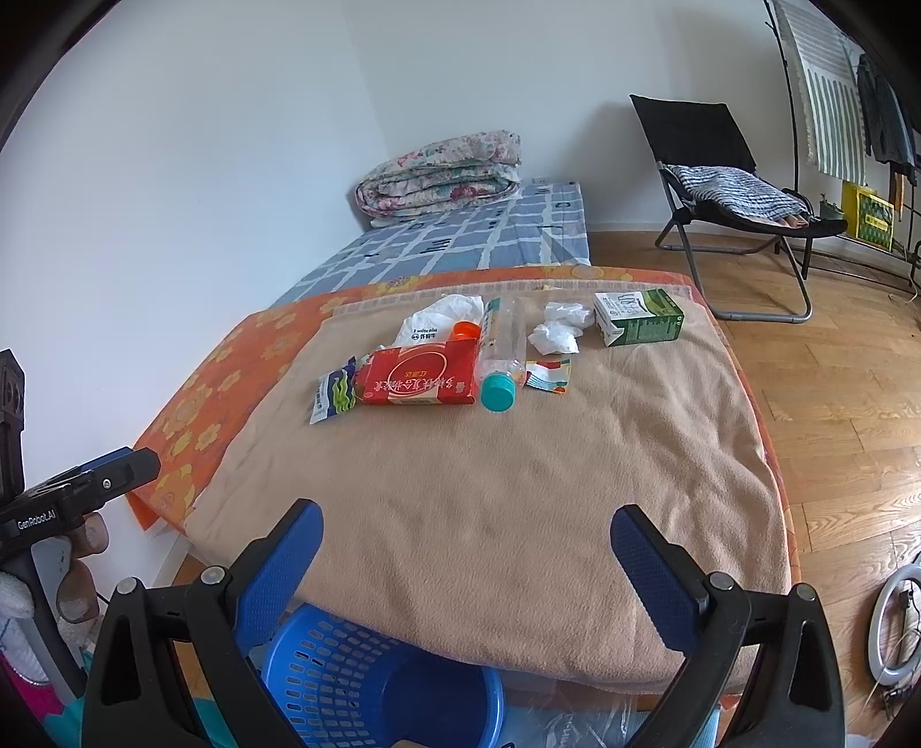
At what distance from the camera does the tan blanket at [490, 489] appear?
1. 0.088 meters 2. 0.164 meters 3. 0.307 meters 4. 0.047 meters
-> 3
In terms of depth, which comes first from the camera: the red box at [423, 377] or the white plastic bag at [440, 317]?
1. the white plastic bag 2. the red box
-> 2
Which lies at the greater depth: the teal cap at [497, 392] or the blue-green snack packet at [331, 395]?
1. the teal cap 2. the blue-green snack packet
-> 2
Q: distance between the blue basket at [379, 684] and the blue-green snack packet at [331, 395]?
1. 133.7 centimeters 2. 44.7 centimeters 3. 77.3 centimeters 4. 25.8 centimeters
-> 2
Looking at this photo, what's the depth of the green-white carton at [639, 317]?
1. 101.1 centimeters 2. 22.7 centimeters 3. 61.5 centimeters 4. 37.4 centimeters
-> 4
